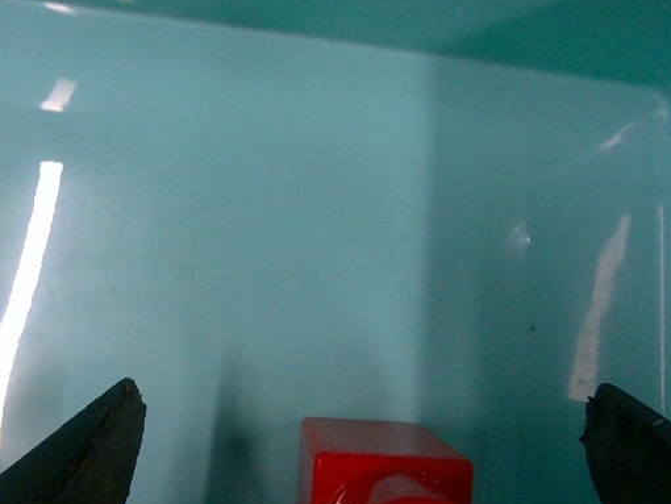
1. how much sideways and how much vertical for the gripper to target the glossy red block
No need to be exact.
0.00 meters right / 0.01 meters down.
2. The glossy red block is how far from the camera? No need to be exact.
Approximately 0.09 meters.
